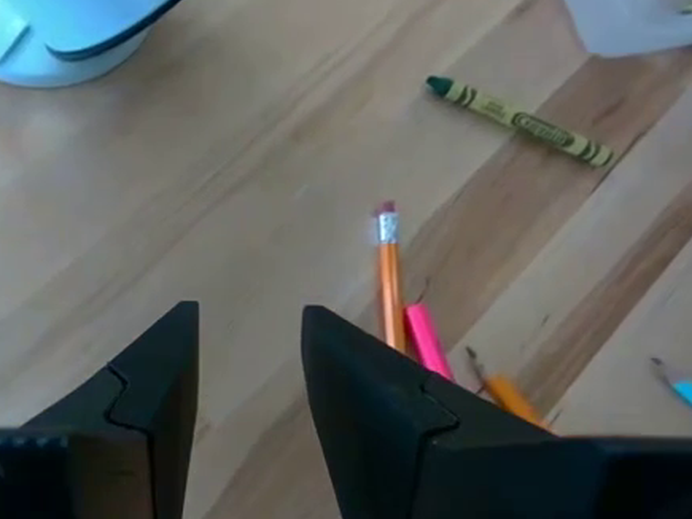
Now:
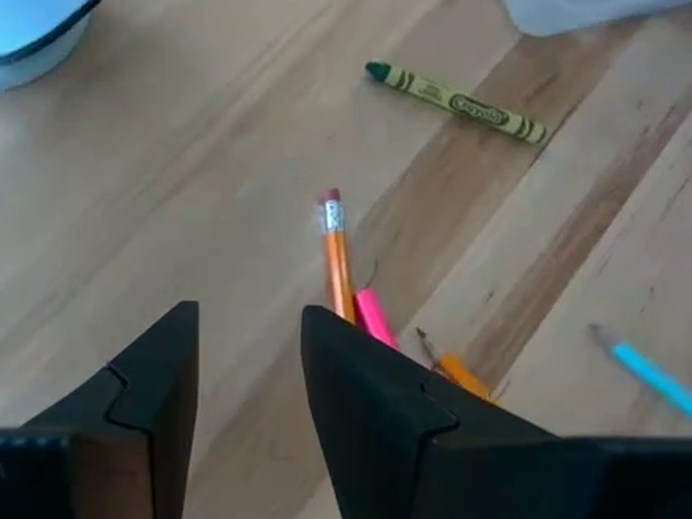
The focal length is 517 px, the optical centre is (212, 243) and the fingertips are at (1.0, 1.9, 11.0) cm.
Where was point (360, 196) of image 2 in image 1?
[415, 211]
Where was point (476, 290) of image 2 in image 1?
[531, 313]
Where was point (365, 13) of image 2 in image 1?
[429, 26]
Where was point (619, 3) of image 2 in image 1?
out of view
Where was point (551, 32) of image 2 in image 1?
[621, 54]
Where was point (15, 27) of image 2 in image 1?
[95, 23]
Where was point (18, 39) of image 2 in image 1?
[92, 36]
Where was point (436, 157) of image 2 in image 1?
[495, 176]
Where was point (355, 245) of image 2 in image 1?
[407, 260]
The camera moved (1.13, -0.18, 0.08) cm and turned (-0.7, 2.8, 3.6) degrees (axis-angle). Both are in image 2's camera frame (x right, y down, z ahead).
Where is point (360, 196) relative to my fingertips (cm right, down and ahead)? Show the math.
Same point in image 1: (415, 211)
Lens distortion: small
With the camera's turn undone = (415, 211) rotated by (0.7, -2.8, -3.6) degrees = (384, 194)
Disparity in x = 384 - 360 = 24 px
Pixels from centre = 384 - 212 = 172 px
Depth = (focal length * move right - pixels from centre * move ahead) / disparity = (517 * 1.13 - 172 * 0.08) / 24 = (584.21 - 13.76) / 24 = 570.45 / 24 = 23.8 cm
Right of the camera = (x - centre x) * depth / focal length = (360 - 212) * 23.8 / 517 = 6.8 cm
Down from the camera = (y - centre y) * depth / focal length = (196 - 243) * 23.8 / 517 = -2.2 cm
Offset = (right, down, depth) - fingertips = (6.8, -2.2, 23.8) - (1.0, 1.9, 11.0) = (5.8, -4.1, 12.8) cm
Between the fingers? no
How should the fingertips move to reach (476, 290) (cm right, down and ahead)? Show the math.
Same point in image 1: (531, 313)
Lens distortion: small
With the camera's turn undone = (531, 313) rotated by (0.7, -2.8, -3.6) degrees = (500, 286)
Disparity in x = 500 - 476 = 24 px
Pixels from centre = 500 - 212 = 288 px
Depth = (focal length * move right - pixels from centre * move ahead) / disparity = (517 * 1.13 - 288 * 0.08) / 24 = (584.21 - 23.04) / 24 = 561.17 / 24 = 23.4 cm
Right of the camera ≈ 12.1 cm
Down from the camera ≈ 2.1 cm
Offset = (right, down, depth) - fingertips = (12.1, 2.1, 23.4) - (1.0, 1.9, 11.0) = (11.1, 0.2, 12.4) cm
Between the fingers? no
